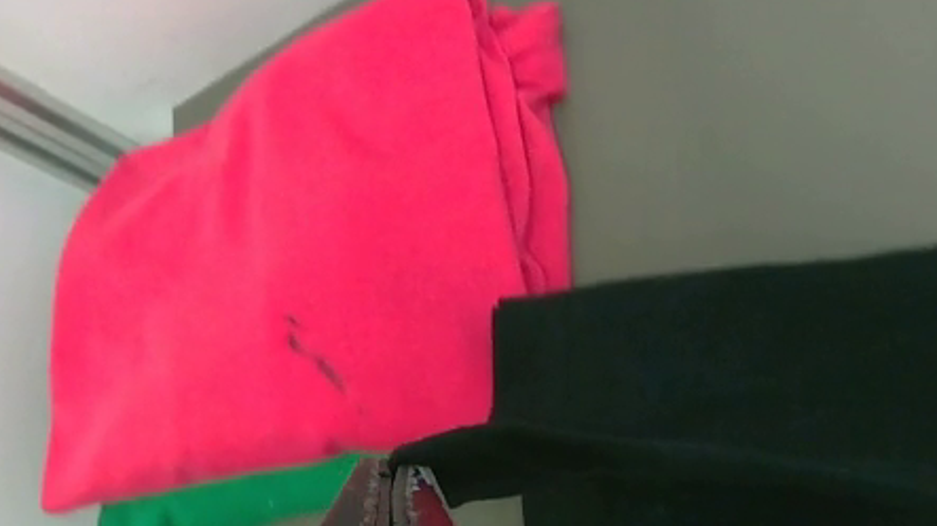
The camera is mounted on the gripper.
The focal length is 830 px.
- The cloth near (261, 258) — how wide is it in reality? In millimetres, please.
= 226
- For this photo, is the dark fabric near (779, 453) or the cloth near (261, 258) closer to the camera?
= dark fabric
